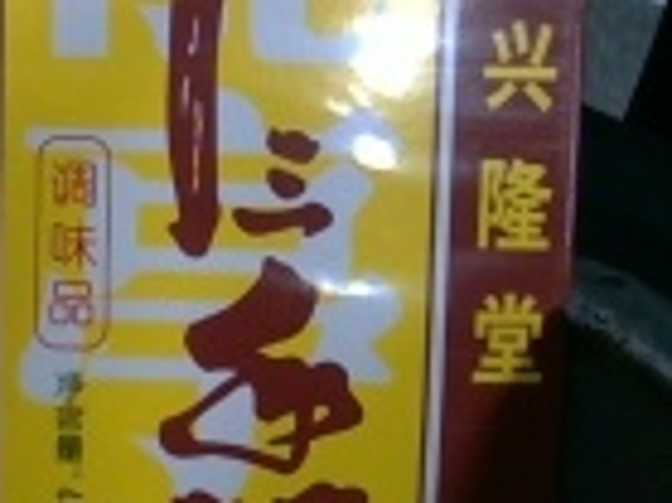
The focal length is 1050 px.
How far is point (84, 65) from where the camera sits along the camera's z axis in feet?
0.266

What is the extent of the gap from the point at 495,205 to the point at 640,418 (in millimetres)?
19

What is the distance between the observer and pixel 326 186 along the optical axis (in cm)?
8.6

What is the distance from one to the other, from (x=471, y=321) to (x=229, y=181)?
2.3cm

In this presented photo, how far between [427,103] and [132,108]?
0.023 m

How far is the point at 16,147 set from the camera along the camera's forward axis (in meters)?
0.080

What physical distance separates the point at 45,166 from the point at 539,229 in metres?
0.040

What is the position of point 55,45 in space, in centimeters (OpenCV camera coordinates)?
(-2.2, -1.6, 8.1)

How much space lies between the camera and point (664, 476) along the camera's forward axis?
80 mm

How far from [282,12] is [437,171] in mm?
18

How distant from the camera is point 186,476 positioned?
8.4cm

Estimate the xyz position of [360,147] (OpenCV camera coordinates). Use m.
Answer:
(0.001, -0.008, 0.086)

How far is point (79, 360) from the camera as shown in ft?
0.268

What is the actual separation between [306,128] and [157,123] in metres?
0.012

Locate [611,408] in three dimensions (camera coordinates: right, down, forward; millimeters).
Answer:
(20, 12, 86)

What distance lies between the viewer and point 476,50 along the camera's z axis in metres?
0.088

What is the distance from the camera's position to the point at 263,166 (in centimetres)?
8.4

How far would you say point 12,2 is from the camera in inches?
3.13
